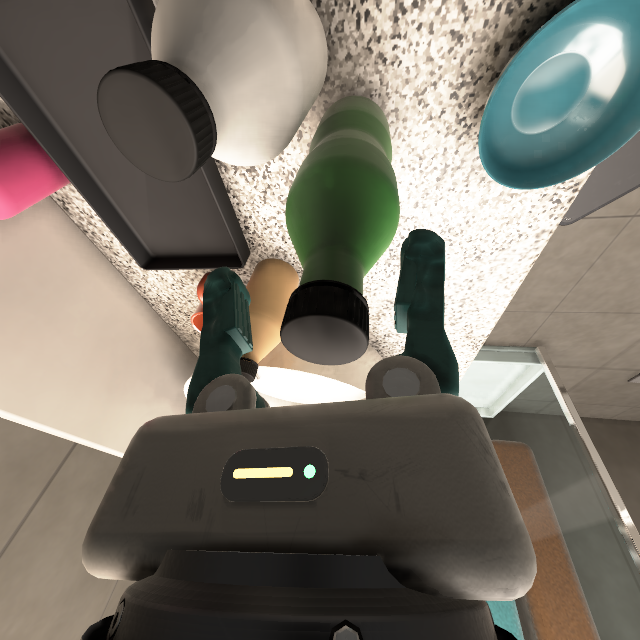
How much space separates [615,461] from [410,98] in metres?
3.483

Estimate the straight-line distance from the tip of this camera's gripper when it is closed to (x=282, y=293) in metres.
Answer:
0.254

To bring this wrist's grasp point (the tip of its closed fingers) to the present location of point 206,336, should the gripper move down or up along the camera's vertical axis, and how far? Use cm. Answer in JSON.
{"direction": "down", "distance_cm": 3.0}

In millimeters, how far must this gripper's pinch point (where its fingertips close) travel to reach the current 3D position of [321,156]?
77

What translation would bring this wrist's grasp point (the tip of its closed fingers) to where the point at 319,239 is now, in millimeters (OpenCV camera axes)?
(0, -16, 10)

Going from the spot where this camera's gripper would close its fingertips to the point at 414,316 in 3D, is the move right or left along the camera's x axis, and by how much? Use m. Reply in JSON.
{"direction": "right", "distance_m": 0.030}

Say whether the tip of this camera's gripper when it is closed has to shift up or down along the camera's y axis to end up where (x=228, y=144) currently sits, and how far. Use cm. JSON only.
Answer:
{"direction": "up", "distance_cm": 6.2}

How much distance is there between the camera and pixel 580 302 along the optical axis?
1435 mm

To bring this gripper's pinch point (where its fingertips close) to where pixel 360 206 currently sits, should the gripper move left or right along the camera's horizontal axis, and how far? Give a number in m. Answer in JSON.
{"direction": "right", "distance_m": 0.022}

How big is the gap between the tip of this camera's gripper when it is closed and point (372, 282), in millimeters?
313

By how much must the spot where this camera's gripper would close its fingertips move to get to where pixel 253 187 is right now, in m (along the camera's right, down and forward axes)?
(-0.083, -0.143, 0.204)

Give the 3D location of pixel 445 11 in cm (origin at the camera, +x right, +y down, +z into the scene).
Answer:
(9.7, -23.9, 19.9)

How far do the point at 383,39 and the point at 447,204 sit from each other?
0.551 feet

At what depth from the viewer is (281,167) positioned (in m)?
0.302

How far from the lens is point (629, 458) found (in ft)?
7.317

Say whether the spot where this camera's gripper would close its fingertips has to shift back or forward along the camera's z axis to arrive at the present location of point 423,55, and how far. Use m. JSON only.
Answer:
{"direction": "forward", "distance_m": 0.098}

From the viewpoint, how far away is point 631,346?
1652 mm

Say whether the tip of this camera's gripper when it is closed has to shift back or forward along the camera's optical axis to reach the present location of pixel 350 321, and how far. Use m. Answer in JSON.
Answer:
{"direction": "back", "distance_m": 0.024}

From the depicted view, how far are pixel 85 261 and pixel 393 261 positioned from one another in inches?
19.26

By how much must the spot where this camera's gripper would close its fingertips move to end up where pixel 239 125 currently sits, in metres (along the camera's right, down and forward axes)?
(-0.038, -0.068, 0.001)
